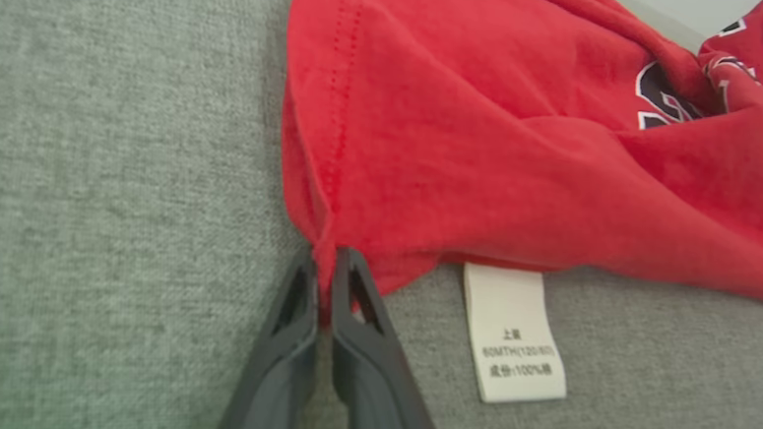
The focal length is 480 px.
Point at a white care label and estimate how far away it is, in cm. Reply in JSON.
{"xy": [512, 340], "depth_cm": 11.2}
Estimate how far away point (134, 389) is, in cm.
7.7
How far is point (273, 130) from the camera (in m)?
0.11
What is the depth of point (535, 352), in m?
0.11
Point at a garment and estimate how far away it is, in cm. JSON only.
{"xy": [517, 137], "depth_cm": 11.7}
